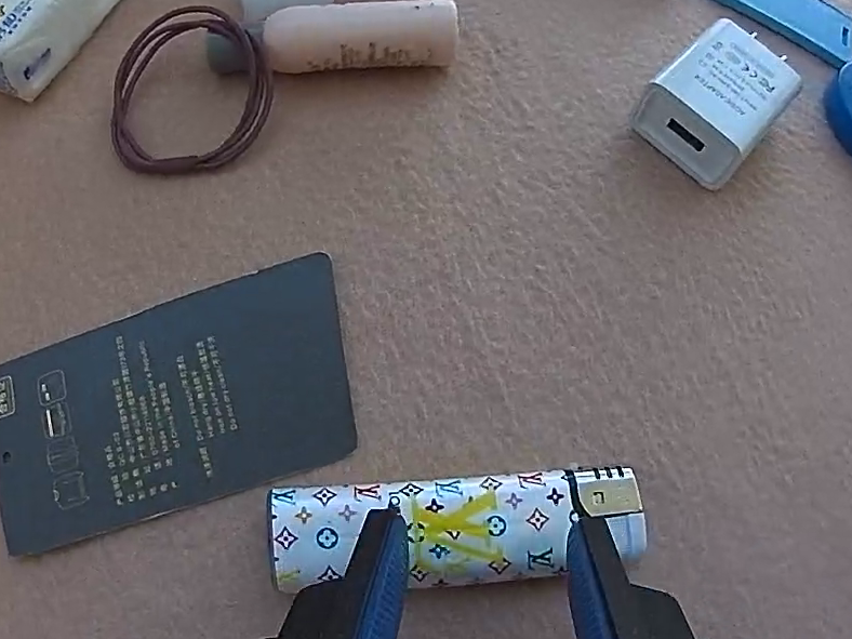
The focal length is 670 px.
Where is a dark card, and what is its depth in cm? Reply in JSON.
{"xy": [171, 404], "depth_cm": 15.0}
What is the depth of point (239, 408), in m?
0.15
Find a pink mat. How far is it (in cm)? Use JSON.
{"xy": [593, 323], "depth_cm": 17.3}
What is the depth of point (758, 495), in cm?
16.5
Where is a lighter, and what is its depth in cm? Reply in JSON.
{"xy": [457, 534], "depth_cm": 14.0}
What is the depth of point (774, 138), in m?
0.21
